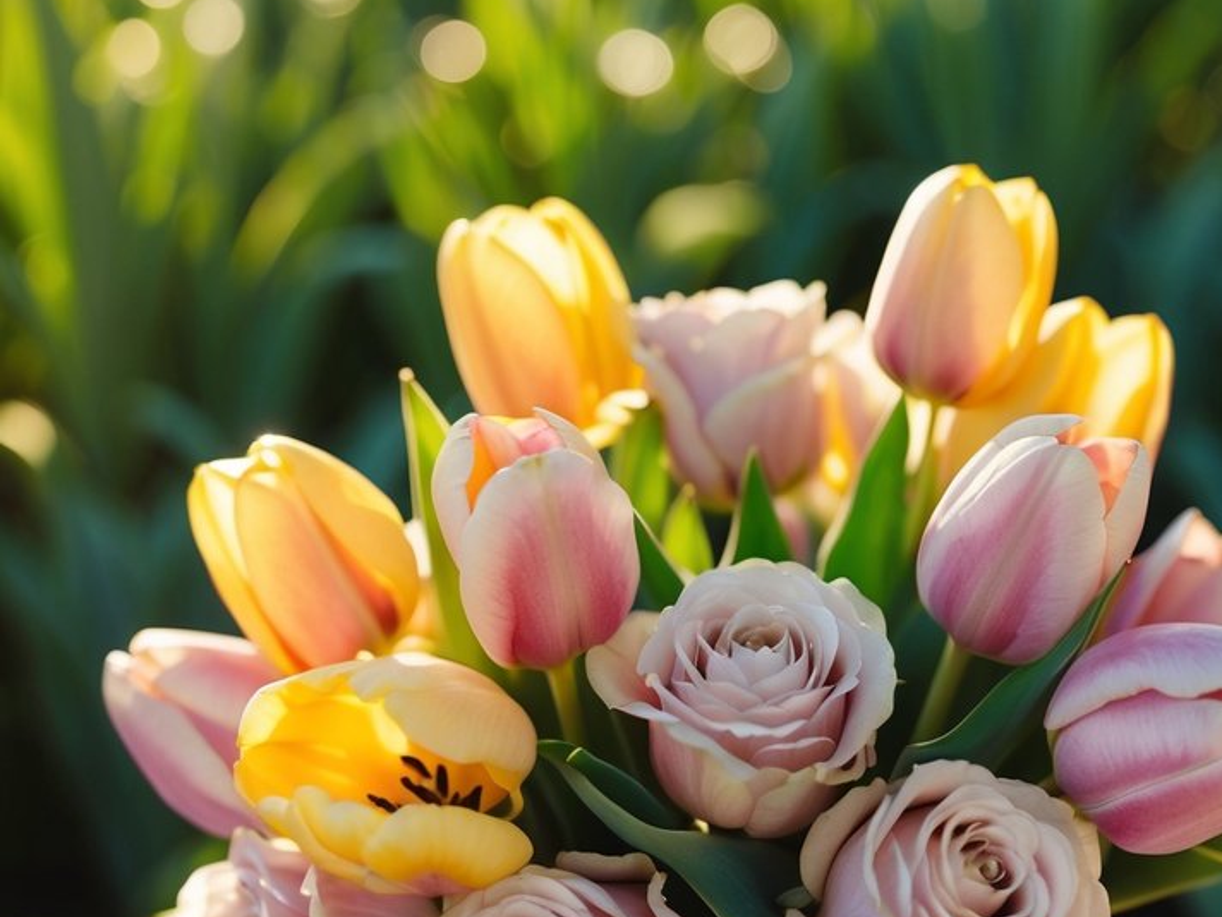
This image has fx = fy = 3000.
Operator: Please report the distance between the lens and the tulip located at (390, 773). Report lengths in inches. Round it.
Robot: 25
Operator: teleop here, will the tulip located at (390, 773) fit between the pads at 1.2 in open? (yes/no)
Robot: No.
